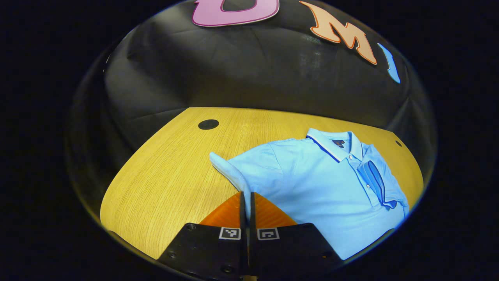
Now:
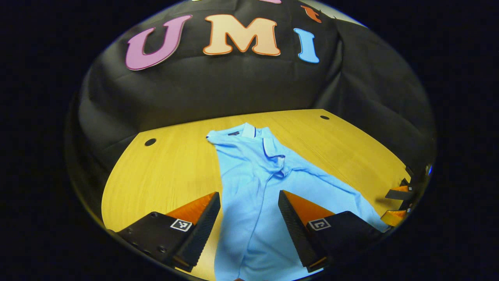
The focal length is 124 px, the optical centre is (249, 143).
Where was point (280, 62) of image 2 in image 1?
[376, 72]
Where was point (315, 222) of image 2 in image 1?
on the gripper
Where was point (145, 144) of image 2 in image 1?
[199, 125]
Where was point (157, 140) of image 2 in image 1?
[220, 124]
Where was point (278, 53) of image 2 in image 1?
[375, 62]
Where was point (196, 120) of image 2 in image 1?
[280, 111]
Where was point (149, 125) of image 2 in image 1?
[208, 100]
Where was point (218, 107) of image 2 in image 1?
[313, 101]
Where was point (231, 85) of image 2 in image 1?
[334, 79]
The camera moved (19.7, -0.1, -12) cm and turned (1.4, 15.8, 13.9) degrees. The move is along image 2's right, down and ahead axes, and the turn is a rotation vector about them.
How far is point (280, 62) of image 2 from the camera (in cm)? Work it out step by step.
Same point in image 1: (376, 72)
Lens distortion: too large to triangulate
Depth ≈ 44.2 cm
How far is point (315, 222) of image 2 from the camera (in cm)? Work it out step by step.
Same point in image 1: it moves with the camera, so can't triangulate
Depth ≈ 6.4 cm
